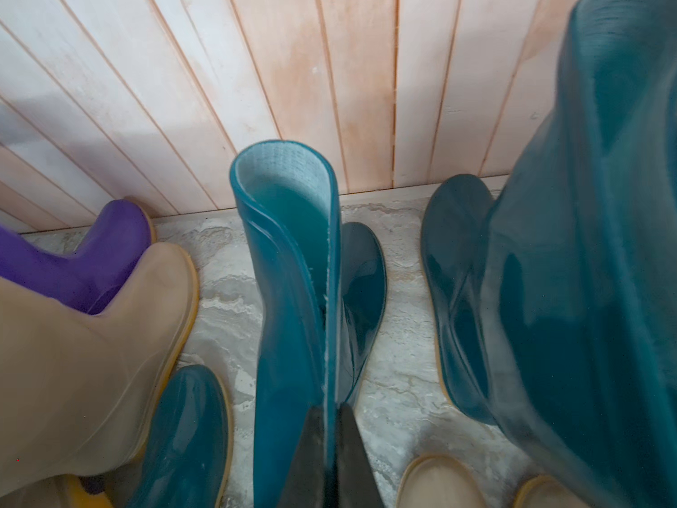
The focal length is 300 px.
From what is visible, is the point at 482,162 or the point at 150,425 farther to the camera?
the point at 482,162

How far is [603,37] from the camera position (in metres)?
0.11

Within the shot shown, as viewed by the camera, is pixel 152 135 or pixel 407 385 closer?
pixel 407 385

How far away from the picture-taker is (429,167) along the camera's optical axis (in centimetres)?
39.8

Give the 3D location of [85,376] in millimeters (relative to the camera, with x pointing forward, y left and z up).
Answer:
(257, 219, -99)

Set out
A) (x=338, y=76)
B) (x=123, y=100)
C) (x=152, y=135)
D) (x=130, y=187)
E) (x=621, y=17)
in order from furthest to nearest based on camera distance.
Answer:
1. (x=130, y=187)
2. (x=152, y=135)
3. (x=123, y=100)
4. (x=338, y=76)
5. (x=621, y=17)

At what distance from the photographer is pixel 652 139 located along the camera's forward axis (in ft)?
0.30

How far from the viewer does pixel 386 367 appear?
1.089 feet

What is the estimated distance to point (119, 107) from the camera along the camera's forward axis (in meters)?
0.34

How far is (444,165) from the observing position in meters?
0.39

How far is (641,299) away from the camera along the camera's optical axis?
80 mm

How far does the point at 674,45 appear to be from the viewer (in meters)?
0.10

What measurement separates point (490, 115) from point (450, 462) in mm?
325

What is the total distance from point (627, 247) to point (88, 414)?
368mm

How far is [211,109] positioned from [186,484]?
0.35m

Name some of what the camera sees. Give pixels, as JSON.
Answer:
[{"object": "dark teal boot", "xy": [289, 274]}]

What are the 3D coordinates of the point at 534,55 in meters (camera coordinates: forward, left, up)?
(0.282, -0.181, 0.171)

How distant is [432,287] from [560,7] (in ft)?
0.82
